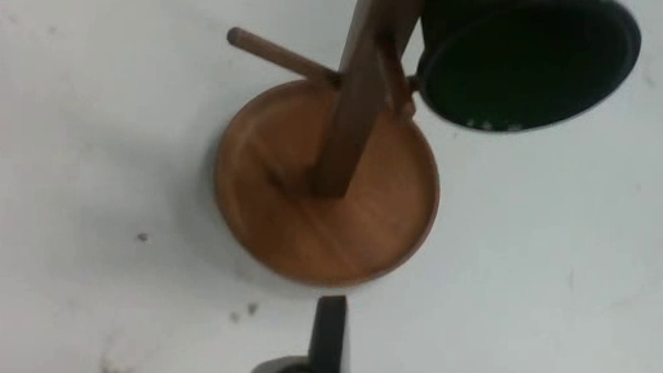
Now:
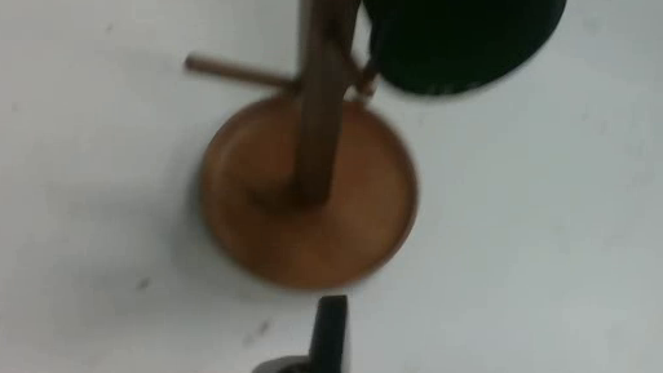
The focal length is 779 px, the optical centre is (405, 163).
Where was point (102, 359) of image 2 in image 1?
[84, 303]
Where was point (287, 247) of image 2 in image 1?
[291, 235]
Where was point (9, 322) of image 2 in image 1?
[2, 244]
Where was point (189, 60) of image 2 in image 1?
[233, 34]
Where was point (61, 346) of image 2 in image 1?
[47, 281]
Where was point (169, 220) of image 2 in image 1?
[183, 180]
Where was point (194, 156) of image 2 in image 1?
[222, 123]
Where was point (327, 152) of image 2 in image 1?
[353, 153]
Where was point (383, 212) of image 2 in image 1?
[394, 223]
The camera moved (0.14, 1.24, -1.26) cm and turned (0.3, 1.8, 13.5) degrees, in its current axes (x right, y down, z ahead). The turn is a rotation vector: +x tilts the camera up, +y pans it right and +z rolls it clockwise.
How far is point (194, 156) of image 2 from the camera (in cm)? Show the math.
In image 1: (222, 123)
Lens distortion: small
Corrected for the turn = (222, 123) rotated by (-0.3, -1.8, -13.5) degrees = (192, 174)
Parallax in y = 174 − 156 = 18 px
Pixels from centre = 174 − 163 = 11 px
Depth = (focal length × move down − pixels from centre × move ahead) / parallax = (779 × 1.24 − 11 × (-1.26)) / 18 = (965.96 − (-13.86)) / 18 = 979.82 / 18 = 54.4 cm
